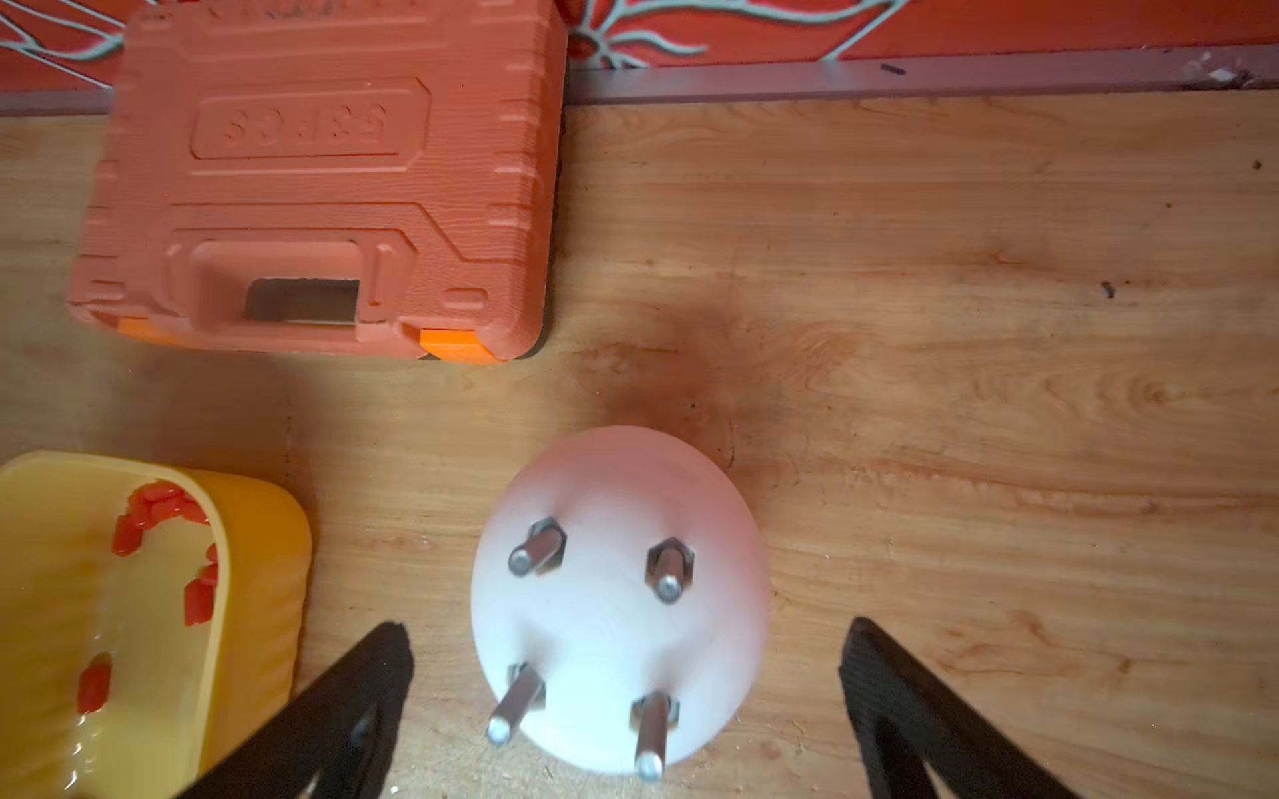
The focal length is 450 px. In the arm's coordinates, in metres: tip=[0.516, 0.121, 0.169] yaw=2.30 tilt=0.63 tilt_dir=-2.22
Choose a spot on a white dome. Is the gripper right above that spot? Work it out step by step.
White dome: pixel (609, 642)
Where the gripper would land: (647, 587)
Error right in the picture ≈ -0.012 m
Error up in the picture ≈ -0.016 m
Picture right, in the arm's axes = (cos(yaw), sin(yaw)) = (cos(2.30), sin(2.30)) = (-0.666, 0.746)
Picture up, in the arm's axes = (-sin(yaw), cos(yaw)) = (-0.746, -0.666)
Move = error right × picture right + error up × picture up = -0.012 × (-0.666, 0.746) + (-0.016) × (-0.746, -0.666) = (0.020, 0.002) m
New position = tip + move = (0.516, 0.121) + (0.020, 0.002) = (0.536, 0.123) m
Distance to move = √(0.020² + 0.002²) = 0.02010 m
Lined up (within 0.02 m)? 0.02010 ≥ 0.02, so no
